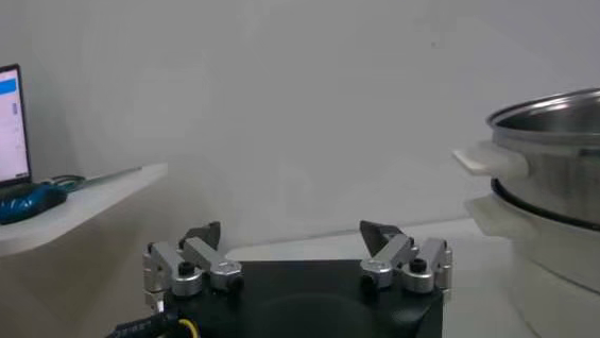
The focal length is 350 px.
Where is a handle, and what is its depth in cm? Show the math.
Pixel: (487, 161)
Opposite edges: (452, 154), (528, 164)
Size in the image = sqrt((528 - 452)^2 + (164 - 154)^2) = 77 px
Physical size ≈ 7.3 cm
Depth = focal length * physical size / size in the image = 350 * 7.3 / 77 = 33.2 cm
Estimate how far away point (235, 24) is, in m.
0.66
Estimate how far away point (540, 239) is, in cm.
29.9
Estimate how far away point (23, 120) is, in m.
0.69
